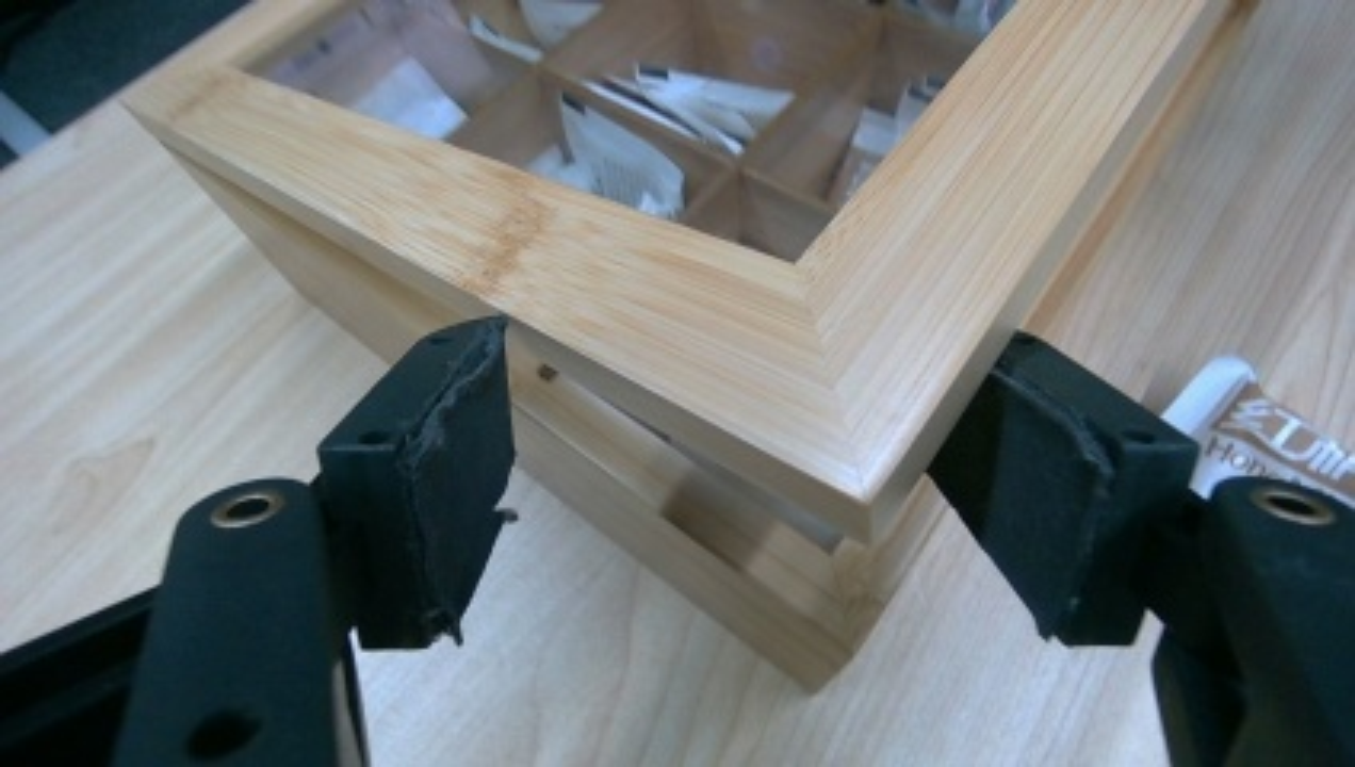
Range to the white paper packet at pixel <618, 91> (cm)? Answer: 20.6 cm
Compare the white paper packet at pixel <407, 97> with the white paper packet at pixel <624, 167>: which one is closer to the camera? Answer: the white paper packet at pixel <624, 167>
